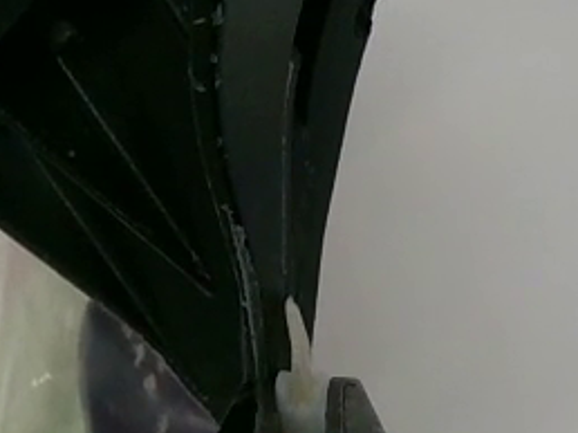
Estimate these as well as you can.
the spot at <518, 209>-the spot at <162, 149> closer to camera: the spot at <162, 149>
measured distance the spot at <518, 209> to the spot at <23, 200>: 383 mm
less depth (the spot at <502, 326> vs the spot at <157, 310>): the spot at <157, 310>
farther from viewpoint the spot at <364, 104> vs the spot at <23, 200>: the spot at <364, 104>
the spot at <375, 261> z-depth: 466 mm
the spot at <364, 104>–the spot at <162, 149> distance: 350 mm
